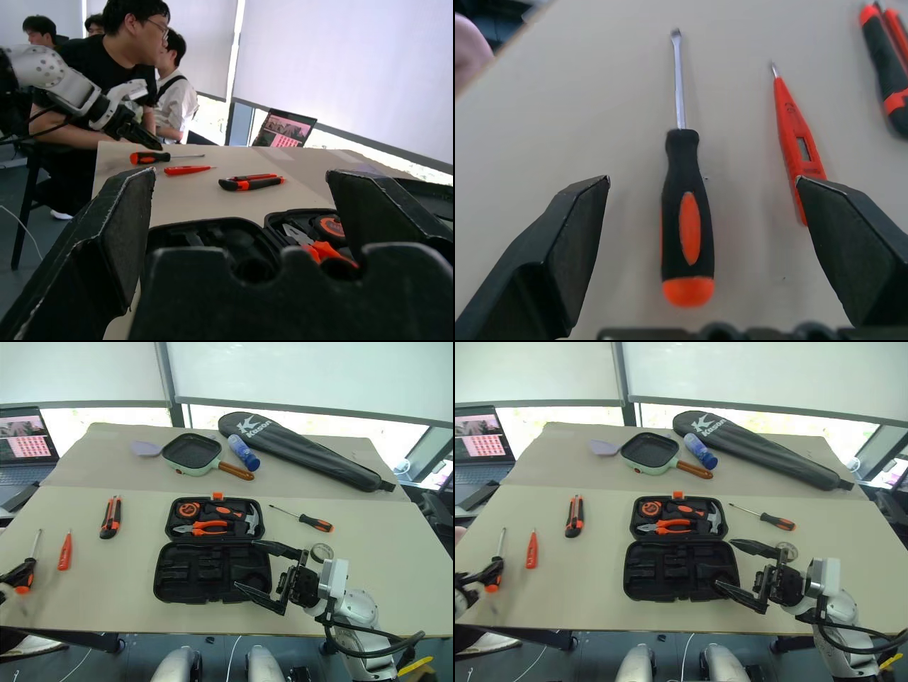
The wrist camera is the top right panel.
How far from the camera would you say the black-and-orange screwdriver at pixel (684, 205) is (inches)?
5.0 in
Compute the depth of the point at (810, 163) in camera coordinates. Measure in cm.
15.3 cm
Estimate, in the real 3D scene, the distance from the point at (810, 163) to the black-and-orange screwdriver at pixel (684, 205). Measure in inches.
3.0 in
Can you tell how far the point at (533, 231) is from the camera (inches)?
2.5 in
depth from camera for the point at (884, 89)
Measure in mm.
196 mm
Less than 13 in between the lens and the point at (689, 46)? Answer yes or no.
yes
